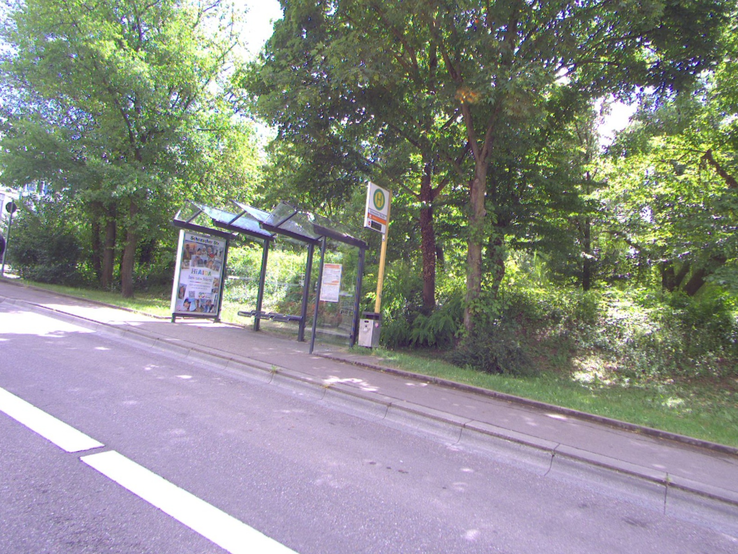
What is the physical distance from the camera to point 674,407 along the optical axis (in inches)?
308

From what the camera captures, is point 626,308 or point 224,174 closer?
point 626,308

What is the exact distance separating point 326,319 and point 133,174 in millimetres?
7174

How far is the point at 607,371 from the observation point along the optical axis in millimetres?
10169

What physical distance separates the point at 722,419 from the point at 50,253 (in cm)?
2239

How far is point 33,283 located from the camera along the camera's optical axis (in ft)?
60.6

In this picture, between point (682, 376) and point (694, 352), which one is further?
point (694, 352)

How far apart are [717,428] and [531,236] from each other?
18.1 ft

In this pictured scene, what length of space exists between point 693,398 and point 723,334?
3.62m

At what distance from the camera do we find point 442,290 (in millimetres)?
16089

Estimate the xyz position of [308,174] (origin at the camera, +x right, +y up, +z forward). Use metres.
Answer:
(-1.71, 2.83, 13.36)

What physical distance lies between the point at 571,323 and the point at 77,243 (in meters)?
19.9

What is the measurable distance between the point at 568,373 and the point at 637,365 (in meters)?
1.64

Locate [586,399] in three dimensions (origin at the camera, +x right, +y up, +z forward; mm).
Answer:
(3691, -1991, 7433)

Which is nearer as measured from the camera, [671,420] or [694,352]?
[671,420]

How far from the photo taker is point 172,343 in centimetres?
827

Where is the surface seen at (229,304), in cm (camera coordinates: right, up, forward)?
(-529, -101, 1776)

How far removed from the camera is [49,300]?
42.7 ft

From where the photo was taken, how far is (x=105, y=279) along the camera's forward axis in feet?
65.4

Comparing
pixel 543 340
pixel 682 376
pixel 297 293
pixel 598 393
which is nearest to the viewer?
pixel 598 393

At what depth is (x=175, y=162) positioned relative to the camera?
1592 cm

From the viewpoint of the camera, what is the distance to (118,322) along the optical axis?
10.0 m

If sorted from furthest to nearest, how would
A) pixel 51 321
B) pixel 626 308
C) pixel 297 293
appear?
pixel 297 293 → pixel 626 308 → pixel 51 321
